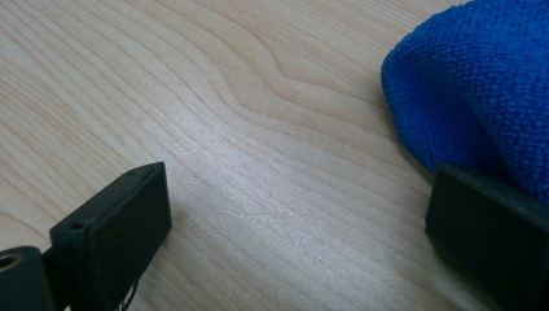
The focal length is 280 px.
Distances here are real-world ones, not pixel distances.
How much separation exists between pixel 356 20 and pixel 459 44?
7.5 centimetres

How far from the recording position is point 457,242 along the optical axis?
73 millimetres

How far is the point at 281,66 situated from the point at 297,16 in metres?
0.037

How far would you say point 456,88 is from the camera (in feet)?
0.273

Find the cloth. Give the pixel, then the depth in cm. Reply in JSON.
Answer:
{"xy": [478, 97], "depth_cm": 7.7}

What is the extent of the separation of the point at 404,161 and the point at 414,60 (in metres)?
0.037

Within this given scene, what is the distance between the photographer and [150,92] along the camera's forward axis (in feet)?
0.409

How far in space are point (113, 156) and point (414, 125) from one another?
116 mm

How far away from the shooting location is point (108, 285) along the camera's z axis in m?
0.059

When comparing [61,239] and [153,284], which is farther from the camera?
[153,284]

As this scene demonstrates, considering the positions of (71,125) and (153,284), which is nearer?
(153,284)

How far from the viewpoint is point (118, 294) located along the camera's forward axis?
0.062 meters

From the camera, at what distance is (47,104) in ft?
0.402

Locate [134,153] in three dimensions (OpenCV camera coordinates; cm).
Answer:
(-5.5, -0.1, 11.1)

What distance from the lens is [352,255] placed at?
0.093 metres

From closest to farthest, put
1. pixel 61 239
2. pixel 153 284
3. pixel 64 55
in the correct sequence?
pixel 61 239 < pixel 153 284 < pixel 64 55

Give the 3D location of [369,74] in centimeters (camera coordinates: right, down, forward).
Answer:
(4.4, -3.7, 12.9)

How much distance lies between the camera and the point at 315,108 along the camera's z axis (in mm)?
120
